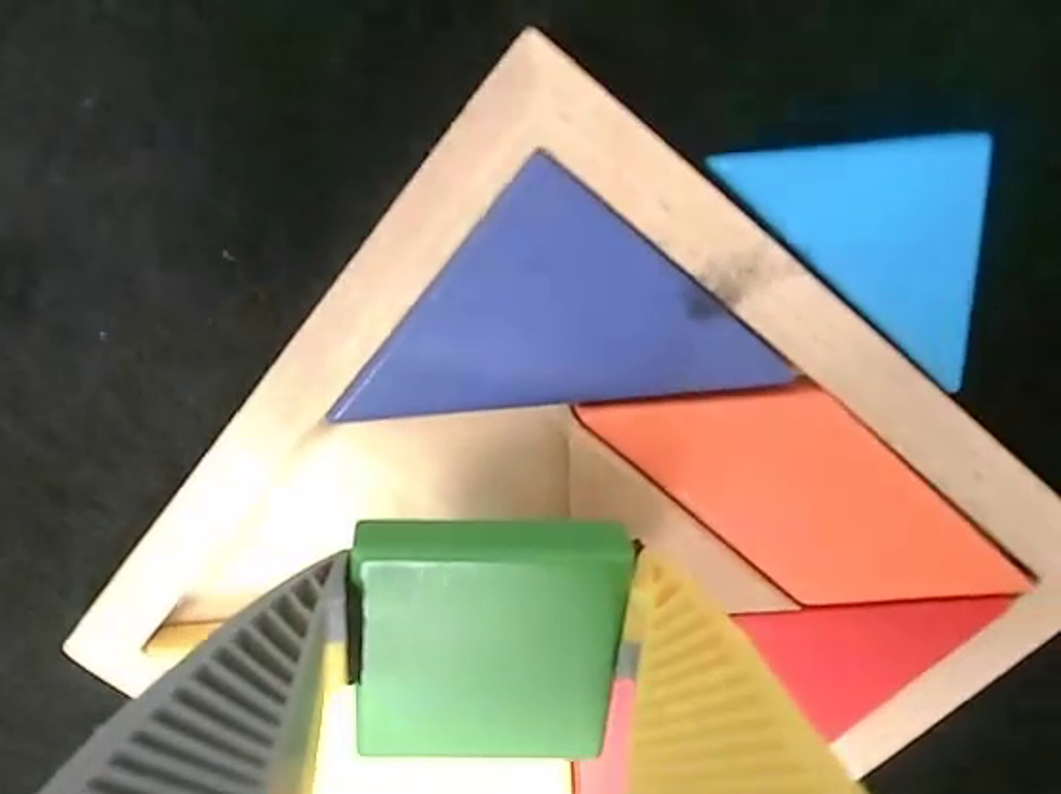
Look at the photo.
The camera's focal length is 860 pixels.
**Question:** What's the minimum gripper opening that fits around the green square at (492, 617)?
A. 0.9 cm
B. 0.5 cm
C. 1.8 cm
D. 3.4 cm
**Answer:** D

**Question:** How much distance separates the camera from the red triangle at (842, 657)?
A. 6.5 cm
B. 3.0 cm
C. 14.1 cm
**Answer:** C

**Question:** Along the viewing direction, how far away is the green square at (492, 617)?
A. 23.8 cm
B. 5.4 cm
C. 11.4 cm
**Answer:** C

